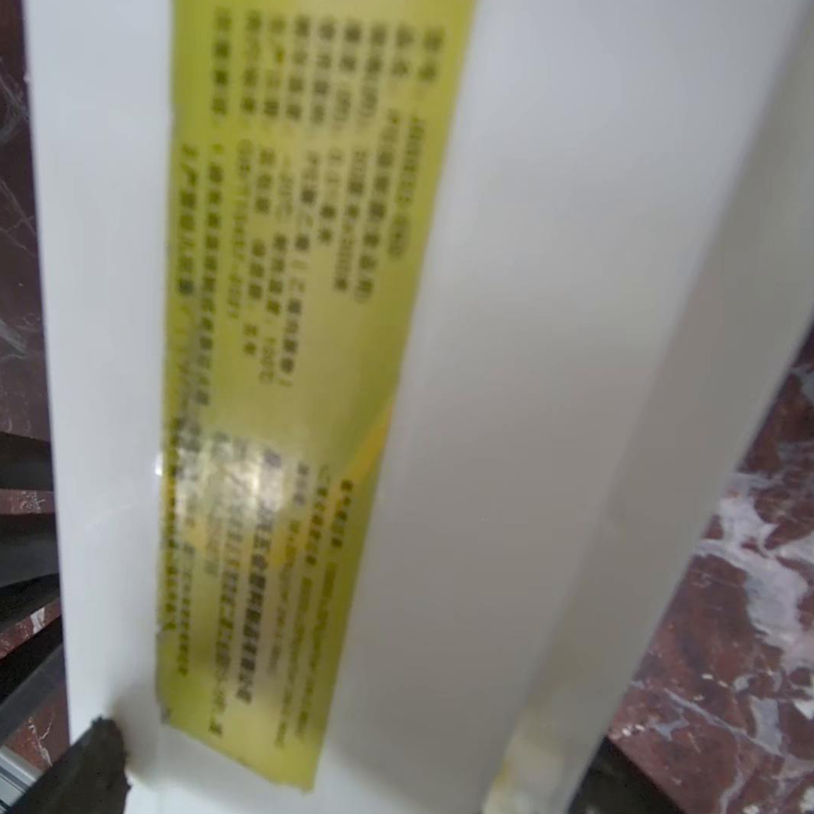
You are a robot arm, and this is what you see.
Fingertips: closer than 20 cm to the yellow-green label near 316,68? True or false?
True.
